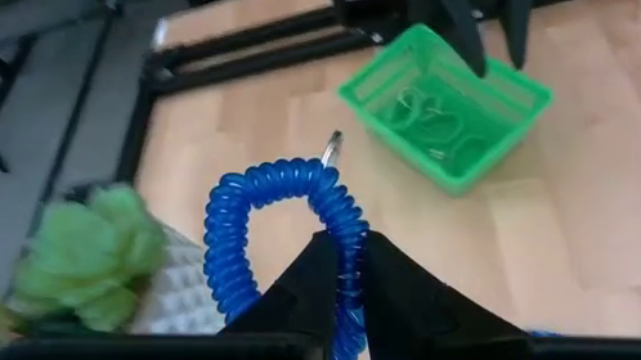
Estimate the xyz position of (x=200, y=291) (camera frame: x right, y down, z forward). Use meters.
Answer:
(-0.088, 0.082, 0.303)

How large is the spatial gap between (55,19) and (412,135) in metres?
3.179

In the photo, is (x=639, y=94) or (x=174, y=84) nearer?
(x=639, y=94)

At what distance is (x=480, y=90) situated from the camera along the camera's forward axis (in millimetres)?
392

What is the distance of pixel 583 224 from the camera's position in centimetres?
32.9

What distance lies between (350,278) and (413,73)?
1.238 feet

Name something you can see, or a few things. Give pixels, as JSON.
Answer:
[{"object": "blue coiled ring", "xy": [276, 208]}]

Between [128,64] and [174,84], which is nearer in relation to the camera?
[174,84]

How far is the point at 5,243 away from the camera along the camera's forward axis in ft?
5.805

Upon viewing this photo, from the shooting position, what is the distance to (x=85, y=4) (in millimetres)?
2720

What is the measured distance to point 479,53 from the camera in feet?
0.808

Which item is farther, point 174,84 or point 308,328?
point 174,84

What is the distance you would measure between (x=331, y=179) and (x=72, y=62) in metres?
2.802

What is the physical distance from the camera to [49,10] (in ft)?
9.328

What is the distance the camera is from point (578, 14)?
0.430 m

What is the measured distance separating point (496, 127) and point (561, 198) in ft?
0.275

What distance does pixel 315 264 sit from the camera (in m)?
0.084

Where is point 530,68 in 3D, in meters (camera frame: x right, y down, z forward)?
(0.207, -0.110, 0.415)
